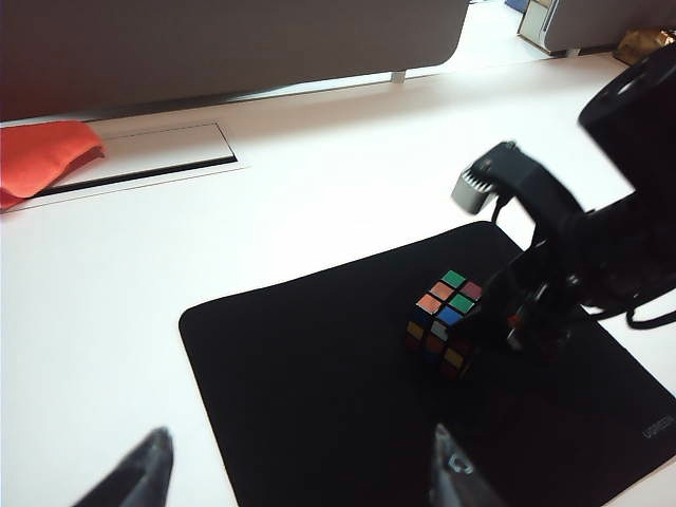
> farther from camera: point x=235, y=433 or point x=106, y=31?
point x=106, y=31
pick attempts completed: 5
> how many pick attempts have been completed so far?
5 pick attempts have been completed.
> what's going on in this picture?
a black robot arm is reaching over a rubik's cube on a dark mat on a white desk, with an orange cloth off to the left.
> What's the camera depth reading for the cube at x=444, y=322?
about 0.38 m
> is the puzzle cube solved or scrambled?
scrambled
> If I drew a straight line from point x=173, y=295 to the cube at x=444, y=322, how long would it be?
about 0.25 m
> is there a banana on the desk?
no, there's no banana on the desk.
